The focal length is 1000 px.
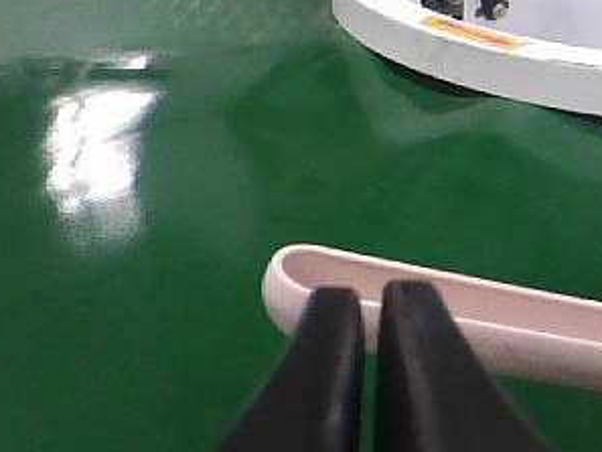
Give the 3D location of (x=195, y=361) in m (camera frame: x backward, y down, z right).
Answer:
(-0.418, 0.054, -0.042)

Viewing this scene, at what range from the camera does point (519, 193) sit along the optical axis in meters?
0.545

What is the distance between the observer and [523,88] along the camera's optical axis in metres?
0.643

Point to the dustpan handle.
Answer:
(461, 315)

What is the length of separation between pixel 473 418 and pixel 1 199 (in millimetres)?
490

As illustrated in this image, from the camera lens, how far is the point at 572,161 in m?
0.577

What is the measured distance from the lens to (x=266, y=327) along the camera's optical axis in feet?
1.433

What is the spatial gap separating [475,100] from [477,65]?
0.023 meters

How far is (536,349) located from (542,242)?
0.208m

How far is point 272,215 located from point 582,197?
0.168 metres

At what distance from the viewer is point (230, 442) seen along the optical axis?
88 millimetres

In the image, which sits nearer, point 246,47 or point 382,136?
point 382,136

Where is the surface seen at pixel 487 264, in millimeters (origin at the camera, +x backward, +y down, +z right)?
(-480, 19, 89)

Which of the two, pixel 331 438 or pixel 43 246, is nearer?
pixel 331 438

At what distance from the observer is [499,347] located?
0.295 m

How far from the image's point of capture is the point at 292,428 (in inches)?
3.50

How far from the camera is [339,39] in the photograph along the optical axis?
2.570 ft

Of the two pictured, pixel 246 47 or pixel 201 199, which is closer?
pixel 201 199
